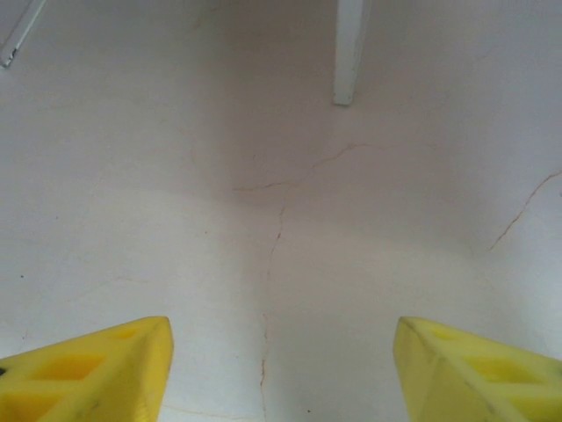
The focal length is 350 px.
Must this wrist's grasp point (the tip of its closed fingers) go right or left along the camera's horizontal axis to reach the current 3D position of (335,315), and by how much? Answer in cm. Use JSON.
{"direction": "right", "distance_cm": 3.0}

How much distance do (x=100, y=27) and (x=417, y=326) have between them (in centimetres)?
33.1

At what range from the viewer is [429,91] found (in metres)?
0.235

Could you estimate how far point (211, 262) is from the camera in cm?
21.1

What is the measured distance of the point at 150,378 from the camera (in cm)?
8.0

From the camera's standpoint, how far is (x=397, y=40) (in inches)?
9.92

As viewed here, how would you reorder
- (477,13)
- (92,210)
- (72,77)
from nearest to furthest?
(92,210), (477,13), (72,77)

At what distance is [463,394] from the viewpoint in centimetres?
6.1

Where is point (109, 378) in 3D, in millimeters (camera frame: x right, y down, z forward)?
(-31, 30, 62)

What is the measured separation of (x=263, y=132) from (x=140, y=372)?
7.37 inches

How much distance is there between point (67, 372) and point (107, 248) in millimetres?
165

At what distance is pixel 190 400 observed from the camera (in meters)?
0.187

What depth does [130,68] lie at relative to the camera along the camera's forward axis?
0.270 m

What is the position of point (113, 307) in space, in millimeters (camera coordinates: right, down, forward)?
(-101, 59, 209)

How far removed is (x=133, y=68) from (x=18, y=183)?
12.0cm

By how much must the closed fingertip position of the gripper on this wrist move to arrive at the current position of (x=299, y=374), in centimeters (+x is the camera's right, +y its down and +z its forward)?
(0.9, 5.5, 9.2)

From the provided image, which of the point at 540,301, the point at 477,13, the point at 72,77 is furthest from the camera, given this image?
the point at 72,77

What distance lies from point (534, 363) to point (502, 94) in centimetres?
21.8

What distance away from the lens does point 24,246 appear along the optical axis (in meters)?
0.228

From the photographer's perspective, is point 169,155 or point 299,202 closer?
point 299,202

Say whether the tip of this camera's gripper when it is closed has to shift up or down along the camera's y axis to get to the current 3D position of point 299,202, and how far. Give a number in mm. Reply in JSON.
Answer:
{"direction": "up", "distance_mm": 39}

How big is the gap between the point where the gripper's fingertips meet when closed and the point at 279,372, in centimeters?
10.8

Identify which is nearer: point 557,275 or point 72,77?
point 557,275

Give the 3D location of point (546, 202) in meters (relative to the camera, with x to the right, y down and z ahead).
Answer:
(0.158, -0.005, 0.202)

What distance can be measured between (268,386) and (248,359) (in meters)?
0.017

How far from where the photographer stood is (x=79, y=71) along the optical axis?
27.5cm

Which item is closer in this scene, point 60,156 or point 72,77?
point 60,156
